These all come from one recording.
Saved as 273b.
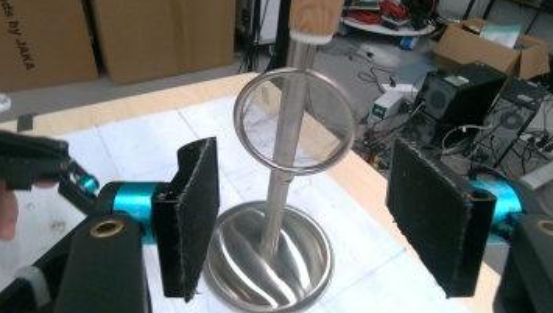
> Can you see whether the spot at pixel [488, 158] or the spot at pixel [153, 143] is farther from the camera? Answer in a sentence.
Comparing how far the spot at pixel [488, 158] and the spot at pixel [153, 143] are from the camera, the farther is the spot at pixel [488, 158].
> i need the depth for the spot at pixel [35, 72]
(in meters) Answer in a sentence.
In this image, the depth of the spot at pixel [35, 72] is roughly 1.6 meters.
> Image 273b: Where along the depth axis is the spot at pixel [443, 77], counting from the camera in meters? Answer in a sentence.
The camera is separated from the spot at pixel [443, 77] by 1.5 meters.
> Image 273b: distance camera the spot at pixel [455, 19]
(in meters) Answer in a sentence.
The estimated depth of the spot at pixel [455, 19] from the camera is 3.0 meters.
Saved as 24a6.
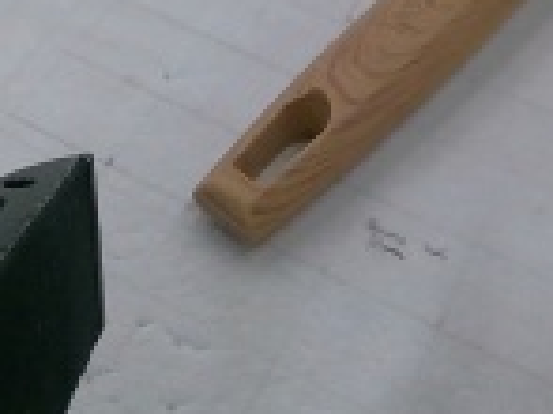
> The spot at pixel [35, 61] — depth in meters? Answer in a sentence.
From the viewpoint of this photo, the spot at pixel [35, 61] is 0.2 meters away.
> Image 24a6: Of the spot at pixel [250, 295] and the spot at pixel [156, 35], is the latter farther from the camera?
yes
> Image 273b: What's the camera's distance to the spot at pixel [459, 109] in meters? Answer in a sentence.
The spot at pixel [459, 109] is at a depth of 1.6 meters.
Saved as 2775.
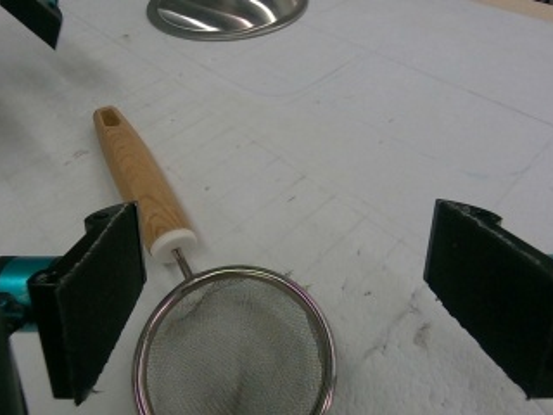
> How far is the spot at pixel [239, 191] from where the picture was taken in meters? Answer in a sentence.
The camera sees the spot at pixel [239, 191] at a depth of 0.2 meters.
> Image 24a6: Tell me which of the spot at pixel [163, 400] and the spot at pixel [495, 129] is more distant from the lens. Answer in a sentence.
Of the spot at pixel [163, 400] and the spot at pixel [495, 129], the one with the larger depth is the spot at pixel [495, 129].
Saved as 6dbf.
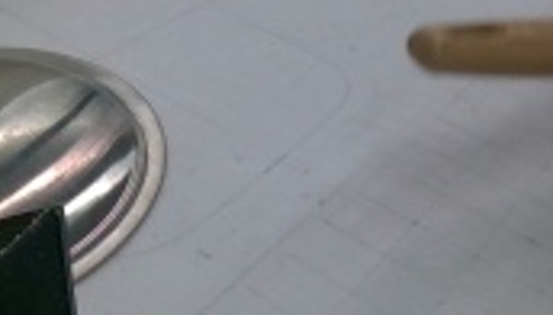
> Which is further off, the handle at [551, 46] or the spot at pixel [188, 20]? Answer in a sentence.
Comparing the spot at pixel [188, 20] and the handle at [551, 46], the more distant object is the spot at pixel [188, 20].
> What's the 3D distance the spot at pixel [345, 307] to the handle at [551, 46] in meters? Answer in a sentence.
Going straight from the spot at pixel [345, 307] to the handle at [551, 46] covers 0.1 meters.
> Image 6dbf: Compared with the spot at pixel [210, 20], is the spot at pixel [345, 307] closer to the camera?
yes
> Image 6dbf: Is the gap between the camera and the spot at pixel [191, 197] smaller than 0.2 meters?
no
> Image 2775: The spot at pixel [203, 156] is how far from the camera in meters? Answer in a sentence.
The spot at pixel [203, 156] appears at a camera distance of 0.2 meters.
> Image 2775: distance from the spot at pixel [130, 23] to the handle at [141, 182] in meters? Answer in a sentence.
The actual distance between the spot at pixel [130, 23] and the handle at [141, 182] is close to 0.2 meters.
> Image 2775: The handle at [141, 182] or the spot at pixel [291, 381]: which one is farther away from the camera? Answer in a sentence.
Between the handle at [141, 182] and the spot at pixel [291, 381], the more distant from the lens is the handle at [141, 182].
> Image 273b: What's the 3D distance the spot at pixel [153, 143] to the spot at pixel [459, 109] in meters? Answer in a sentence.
distance from the spot at pixel [153, 143] to the spot at pixel [459, 109] is roughly 1.5 meters
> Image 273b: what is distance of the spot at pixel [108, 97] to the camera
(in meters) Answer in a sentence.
Measured from the camera, the spot at pixel [108, 97] is 1.7 meters away.
